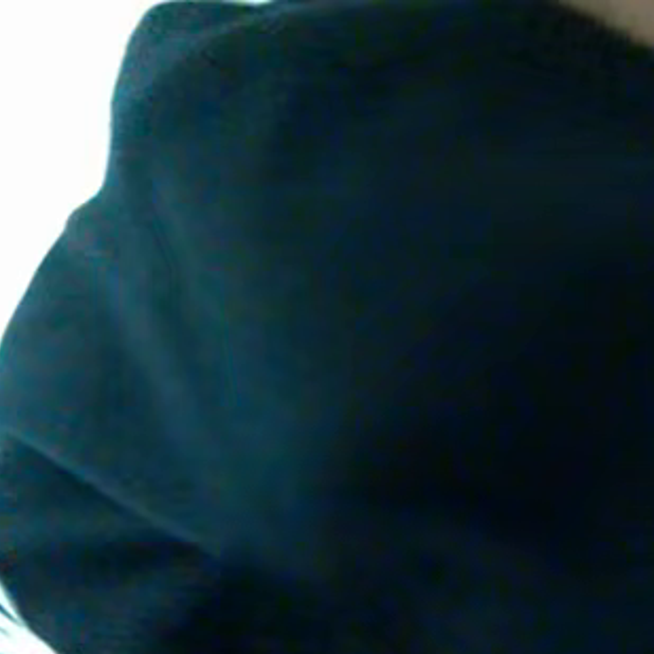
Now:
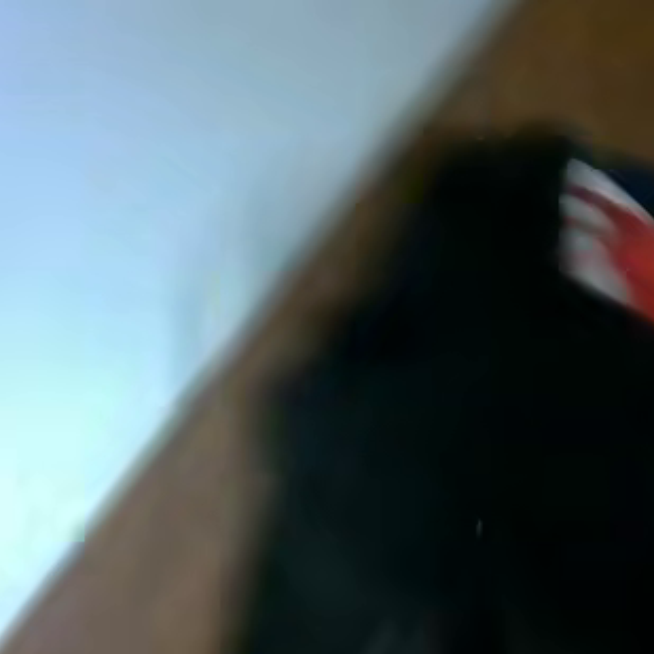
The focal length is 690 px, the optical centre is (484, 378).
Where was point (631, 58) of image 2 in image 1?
out of view
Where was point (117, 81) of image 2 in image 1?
out of view
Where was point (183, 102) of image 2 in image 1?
out of view
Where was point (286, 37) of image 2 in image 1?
out of view
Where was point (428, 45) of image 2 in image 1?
out of view
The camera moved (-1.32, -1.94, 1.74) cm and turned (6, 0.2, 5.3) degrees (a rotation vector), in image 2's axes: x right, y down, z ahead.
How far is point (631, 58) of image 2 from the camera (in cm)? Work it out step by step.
Same point in image 1: out of view, so can't triangulate
Depth by eye ≈ 25.8 cm
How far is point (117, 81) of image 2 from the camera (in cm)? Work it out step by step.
Same point in image 1: out of view, so can't triangulate
Depth by eye ≈ 25.3 cm
